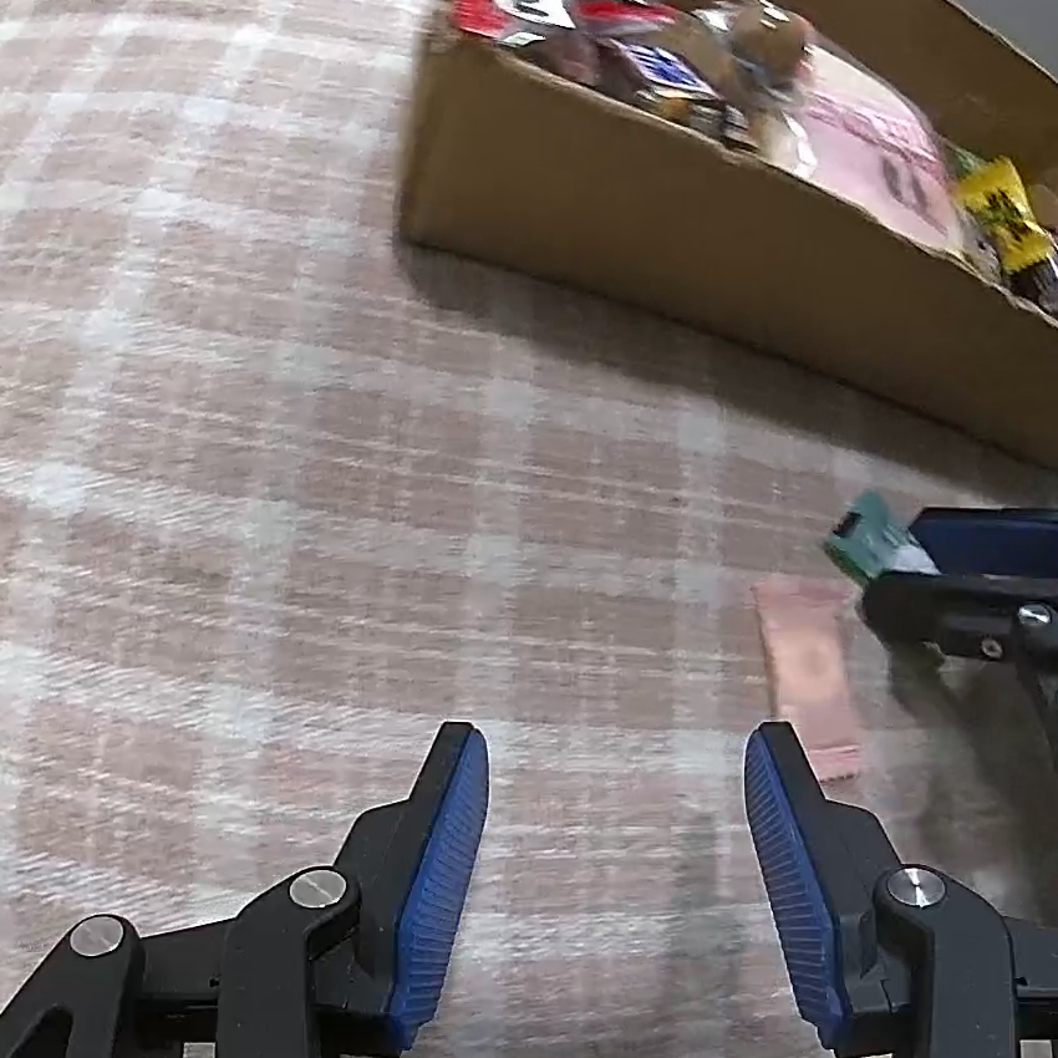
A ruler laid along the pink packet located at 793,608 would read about 5.0 centimeters.
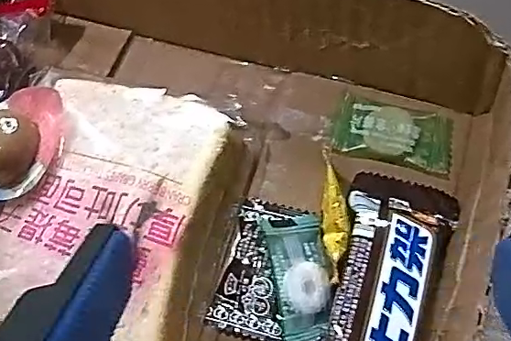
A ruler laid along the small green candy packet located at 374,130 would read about 4.8 centimeters.
